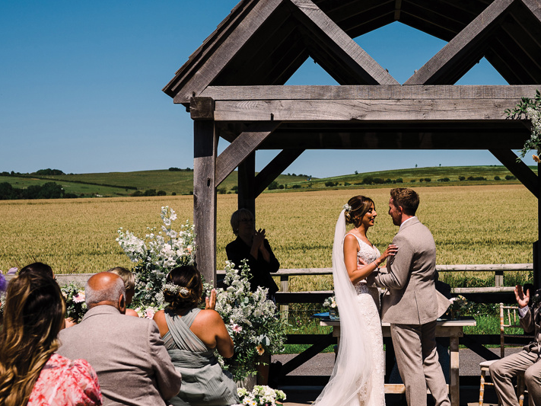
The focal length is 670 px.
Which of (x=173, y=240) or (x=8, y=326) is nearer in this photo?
(x=8, y=326)

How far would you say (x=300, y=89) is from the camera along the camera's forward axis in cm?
641

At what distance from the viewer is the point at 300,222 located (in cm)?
3458

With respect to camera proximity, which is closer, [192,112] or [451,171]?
[192,112]

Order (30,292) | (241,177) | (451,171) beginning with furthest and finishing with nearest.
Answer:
(451,171)
(241,177)
(30,292)

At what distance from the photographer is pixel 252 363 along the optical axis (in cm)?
633

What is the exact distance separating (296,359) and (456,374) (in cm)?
197

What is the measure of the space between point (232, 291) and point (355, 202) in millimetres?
1397

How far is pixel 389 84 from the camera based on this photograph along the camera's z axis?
20.4 feet

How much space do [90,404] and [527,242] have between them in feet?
78.9

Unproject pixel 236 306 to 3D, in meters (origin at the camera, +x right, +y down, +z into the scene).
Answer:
(-0.30, 0.95, 6.30)

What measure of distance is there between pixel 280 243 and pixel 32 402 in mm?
23975

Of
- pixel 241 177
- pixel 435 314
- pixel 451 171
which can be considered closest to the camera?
pixel 435 314

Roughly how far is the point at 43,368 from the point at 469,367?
808 centimetres

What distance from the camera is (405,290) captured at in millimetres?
6061

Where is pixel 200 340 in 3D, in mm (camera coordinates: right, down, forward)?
(-505, 1014, 5104)

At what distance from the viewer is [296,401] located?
7.72 m

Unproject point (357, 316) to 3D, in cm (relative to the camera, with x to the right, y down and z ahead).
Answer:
(80, 104, 611)

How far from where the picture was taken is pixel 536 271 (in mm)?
8845

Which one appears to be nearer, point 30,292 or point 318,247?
point 30,292

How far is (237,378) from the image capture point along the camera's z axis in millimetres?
5976

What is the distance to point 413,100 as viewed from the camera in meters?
6.21

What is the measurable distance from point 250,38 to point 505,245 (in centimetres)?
2034
